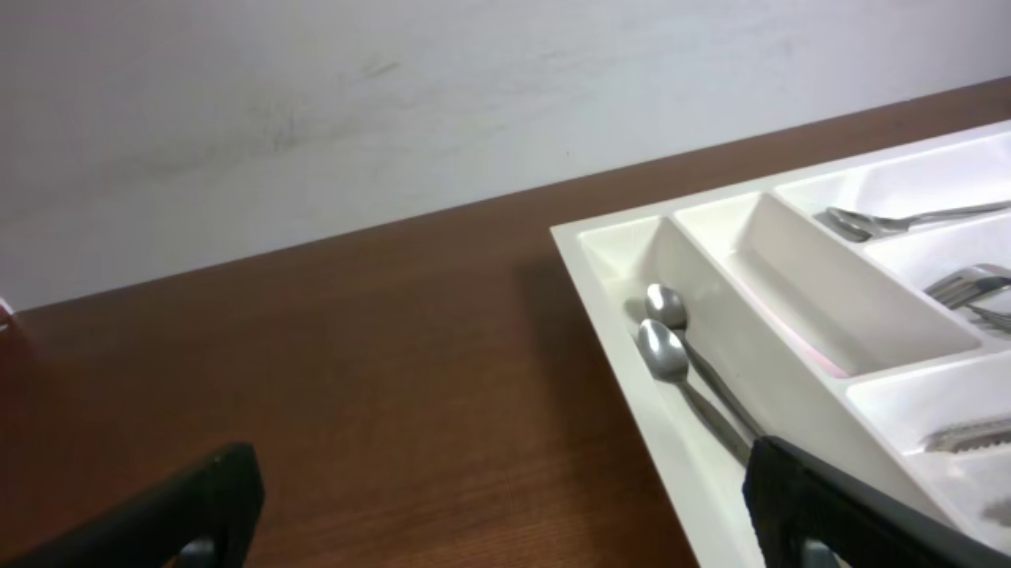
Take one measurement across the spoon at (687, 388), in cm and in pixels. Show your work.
Actual size ≈ 8.9 cm
Edge pixels: (643, 321), (723, 444)
Size in the image = √((723 - 643)² + (444 - 321)²) = 147 px
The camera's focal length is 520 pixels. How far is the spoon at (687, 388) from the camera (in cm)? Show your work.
Distance = focal length · actual size / size in the image = 520 · 8.9 / 147 = 31.5 cm
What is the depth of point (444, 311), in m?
0.44
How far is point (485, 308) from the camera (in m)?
0.43
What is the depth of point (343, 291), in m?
0.51
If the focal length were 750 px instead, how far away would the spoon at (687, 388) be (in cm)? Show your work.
Distance = focal length · actual size / size in the image = 750 · 8.9 / 147 = 45.4 cm
